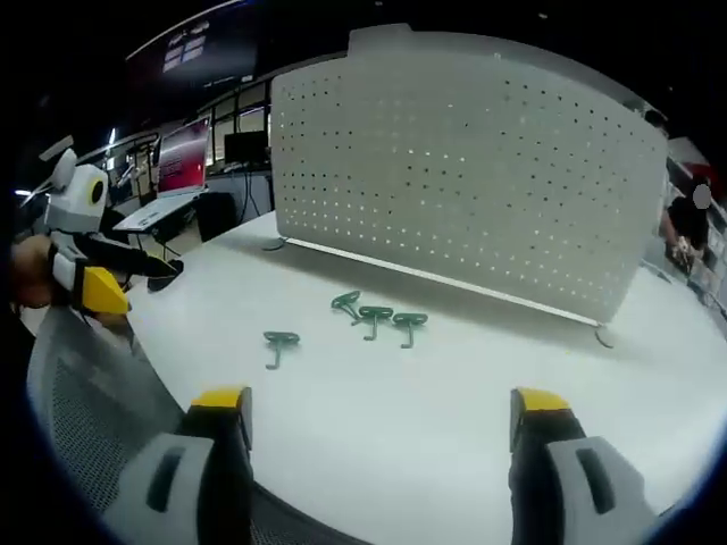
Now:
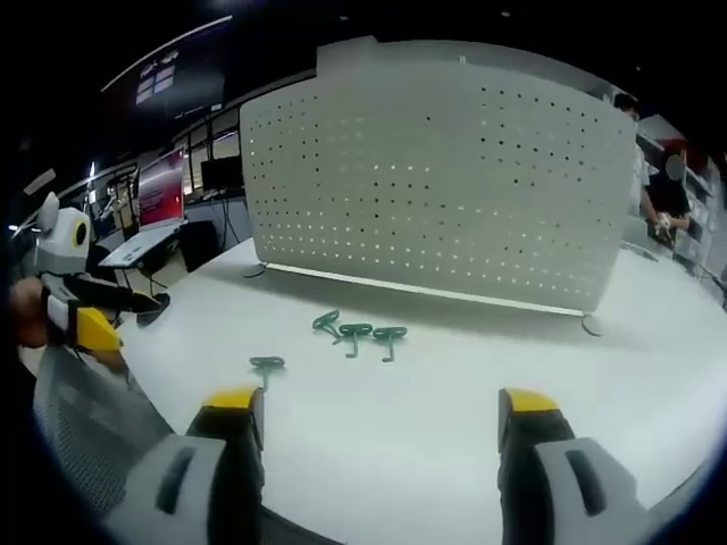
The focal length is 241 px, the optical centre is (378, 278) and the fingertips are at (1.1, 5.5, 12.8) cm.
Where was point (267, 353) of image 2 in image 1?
[283, 329]
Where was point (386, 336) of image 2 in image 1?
[407, 322]
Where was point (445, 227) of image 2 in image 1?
[473, 219]
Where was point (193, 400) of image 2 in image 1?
[200, 373]
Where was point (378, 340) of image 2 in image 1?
[398, 325]
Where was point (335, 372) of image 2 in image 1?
[351, 354]
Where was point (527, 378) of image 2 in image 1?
[540, 380]
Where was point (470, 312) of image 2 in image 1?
[491, 308]
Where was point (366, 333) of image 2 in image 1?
[386, 317]
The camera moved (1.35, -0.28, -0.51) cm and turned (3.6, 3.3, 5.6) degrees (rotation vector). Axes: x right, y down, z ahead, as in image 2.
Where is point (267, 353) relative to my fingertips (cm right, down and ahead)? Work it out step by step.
In image 1: (283, 329)
Lens distortion: too large to triangulate
Estimated depth ≈ 28.4 cm
Right of the camera ≈ -14.6 cm
Down from the camera ≈ 10.0 cm
From the fingertips = (right, down, depth) - fingertips = (-14.6, 10.0, 28.4) - (1.1, 5.5, 12.8) = (-15.7, 4.5, 15.6) cm
Between the fingers? no
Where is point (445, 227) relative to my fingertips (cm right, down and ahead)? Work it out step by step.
In image 1: (473, 219)
Lens distortion: small
With the camera's turn undone = (473, 219) rotated by (-3.6, -3.3, -5.6) degrees = (451, 228)
Shift in x = 451 - 445 = 6 px, too small to triangulate
Estimated depth ≈ 34.5 cm
Right of the camera ≈ 10.2 cm
Down from the camera ≈ -7.7 cm
From the fingertips = (right, down, depth) - fingertips = (10.2, -7.7, 34.5) - (1.1, 5.5, 12.8) = (9.1, -13.2, 21.7) cm
Between the fingers? no
